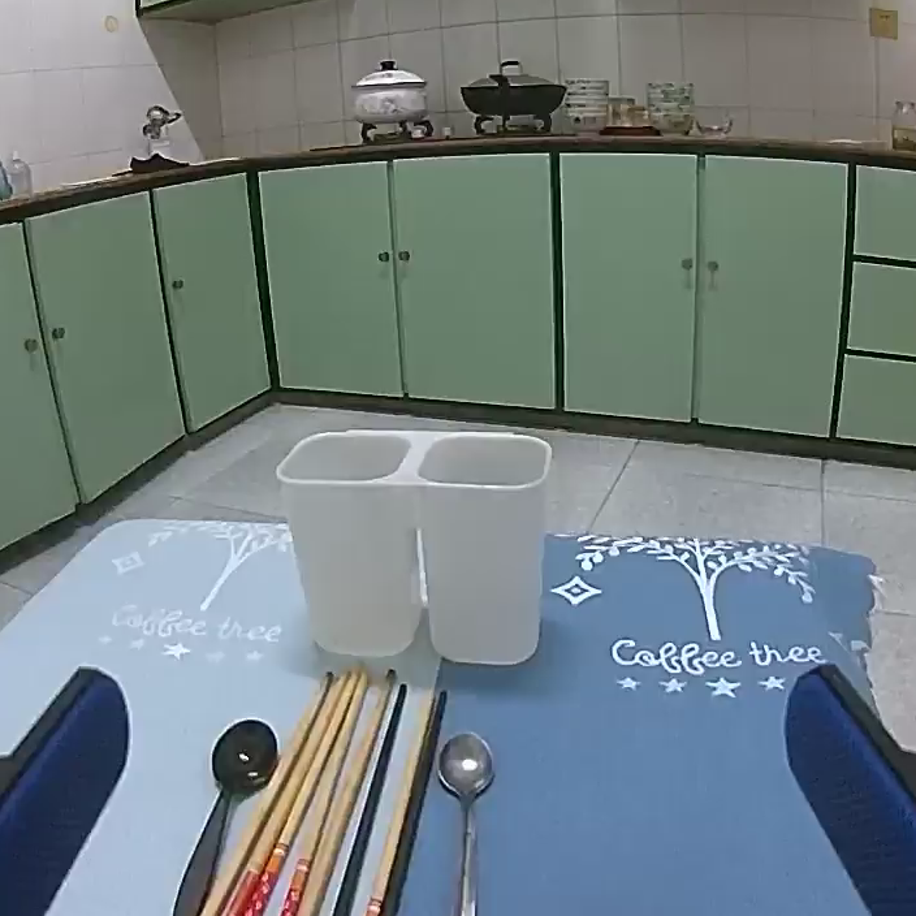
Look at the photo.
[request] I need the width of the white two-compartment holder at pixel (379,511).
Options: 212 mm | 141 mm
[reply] 141 mm
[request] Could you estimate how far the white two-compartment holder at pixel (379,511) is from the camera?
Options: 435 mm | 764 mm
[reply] 435 mm
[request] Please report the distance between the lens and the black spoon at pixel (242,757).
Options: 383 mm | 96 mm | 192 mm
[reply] 383 mm
